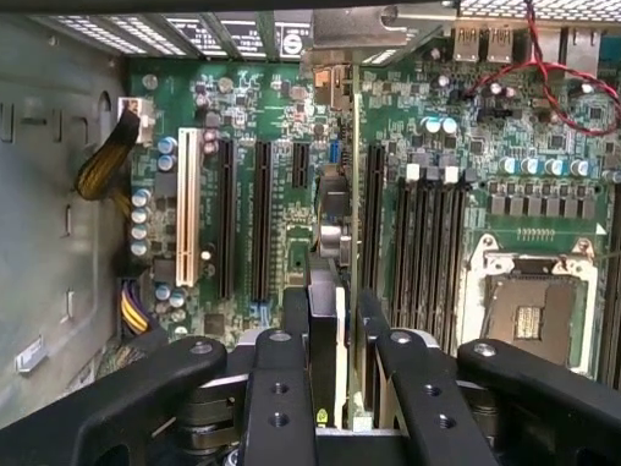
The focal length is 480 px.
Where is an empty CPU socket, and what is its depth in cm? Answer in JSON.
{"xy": [528, 307], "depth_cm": 27.5}
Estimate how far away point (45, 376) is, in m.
0.199
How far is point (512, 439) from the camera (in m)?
0.098
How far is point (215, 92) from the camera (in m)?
0.267
